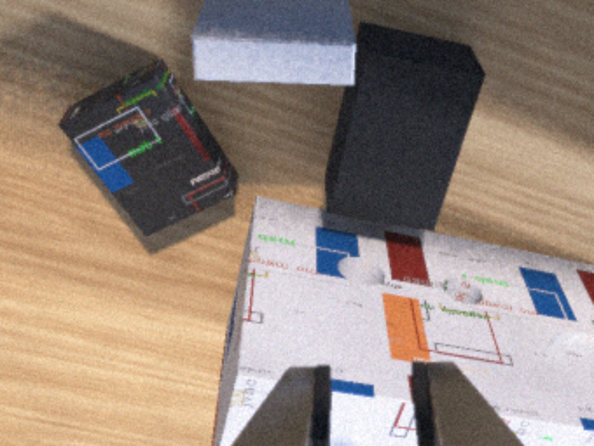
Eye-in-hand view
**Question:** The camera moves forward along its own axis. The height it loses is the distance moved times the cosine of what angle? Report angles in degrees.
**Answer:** 31

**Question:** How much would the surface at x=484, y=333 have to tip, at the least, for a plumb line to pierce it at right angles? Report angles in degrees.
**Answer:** 90

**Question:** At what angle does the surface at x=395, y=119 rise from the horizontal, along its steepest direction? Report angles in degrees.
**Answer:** 0

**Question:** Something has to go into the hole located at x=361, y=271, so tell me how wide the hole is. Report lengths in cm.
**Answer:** 1.8

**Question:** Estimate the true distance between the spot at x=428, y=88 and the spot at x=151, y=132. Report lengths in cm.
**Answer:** 9.8

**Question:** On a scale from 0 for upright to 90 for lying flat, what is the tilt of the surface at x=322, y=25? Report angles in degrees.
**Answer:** 0

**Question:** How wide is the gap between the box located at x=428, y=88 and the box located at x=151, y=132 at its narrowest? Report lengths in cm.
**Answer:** 3.4

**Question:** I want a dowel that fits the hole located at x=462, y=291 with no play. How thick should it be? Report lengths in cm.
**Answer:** 1.6

